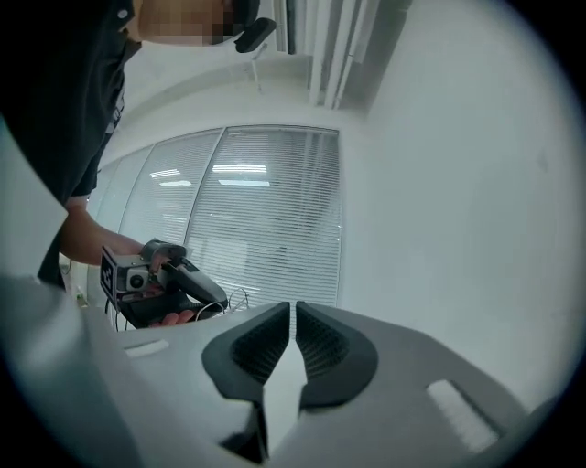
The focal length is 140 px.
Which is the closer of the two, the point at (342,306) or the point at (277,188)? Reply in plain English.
The point at (342,306) sits closer.

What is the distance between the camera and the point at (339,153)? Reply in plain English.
The point at (339,153) sits about 90.3 cm away.

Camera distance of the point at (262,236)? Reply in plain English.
Somewhere near 79.4 cm.

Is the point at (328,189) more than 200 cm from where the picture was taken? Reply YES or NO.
NO.

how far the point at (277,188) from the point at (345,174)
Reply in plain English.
About 44.4 cm.

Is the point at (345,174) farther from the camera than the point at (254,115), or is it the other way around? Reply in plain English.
It's the point at (254,115).

